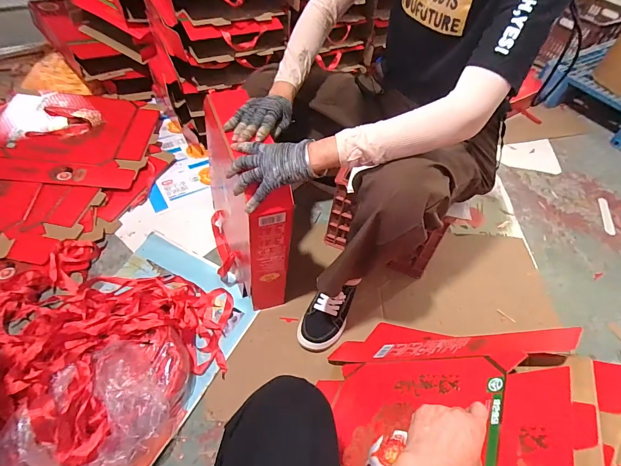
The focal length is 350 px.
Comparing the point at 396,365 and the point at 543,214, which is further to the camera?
the point at 543,214

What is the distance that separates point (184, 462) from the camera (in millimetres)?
696

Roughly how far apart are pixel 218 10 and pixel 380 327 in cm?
94.9

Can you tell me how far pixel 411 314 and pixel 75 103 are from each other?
138.9cm

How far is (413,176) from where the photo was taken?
53.8cm

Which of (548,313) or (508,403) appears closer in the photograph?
(508,403)

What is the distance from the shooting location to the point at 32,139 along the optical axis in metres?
1.151

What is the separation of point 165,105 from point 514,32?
126.7 centimetres

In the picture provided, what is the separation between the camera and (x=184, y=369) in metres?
0.749

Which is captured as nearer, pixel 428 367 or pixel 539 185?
pixel 428 367

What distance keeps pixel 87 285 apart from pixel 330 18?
875 mm

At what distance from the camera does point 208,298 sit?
35.78 inches

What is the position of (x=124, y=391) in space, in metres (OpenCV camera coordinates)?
(-0.362, 0.308, 0.674)

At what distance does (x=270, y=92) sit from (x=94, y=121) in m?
0.855

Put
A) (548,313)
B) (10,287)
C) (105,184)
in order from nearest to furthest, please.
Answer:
1. (10,287)
2. (548,313)
3. (105,184)

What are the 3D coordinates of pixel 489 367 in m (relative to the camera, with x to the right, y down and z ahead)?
(0.268, 0.202, 0.526)

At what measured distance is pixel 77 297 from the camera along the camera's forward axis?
2.800ft

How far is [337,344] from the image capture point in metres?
0.861

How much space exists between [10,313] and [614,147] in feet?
7.221

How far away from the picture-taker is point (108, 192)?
108.3 cm

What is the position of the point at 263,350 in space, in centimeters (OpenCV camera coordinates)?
(-11.4, 28.3, 83.5)

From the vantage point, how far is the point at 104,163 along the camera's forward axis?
1128mm

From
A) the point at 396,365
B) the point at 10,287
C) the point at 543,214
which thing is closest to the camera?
the point at 396,365
